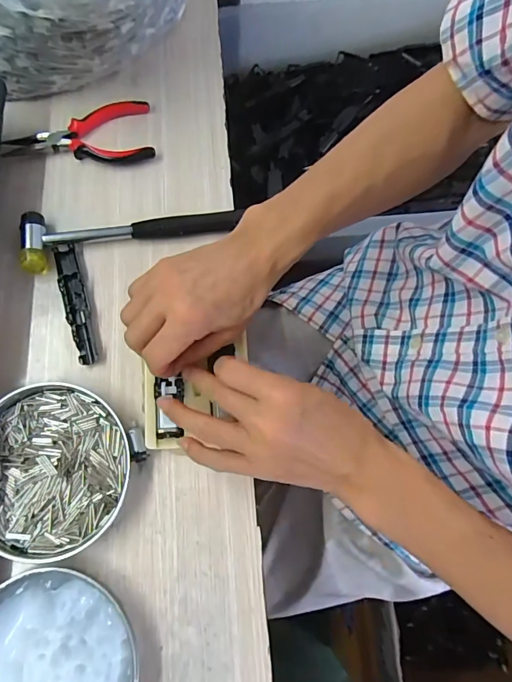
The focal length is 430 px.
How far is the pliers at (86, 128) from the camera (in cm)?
45.8
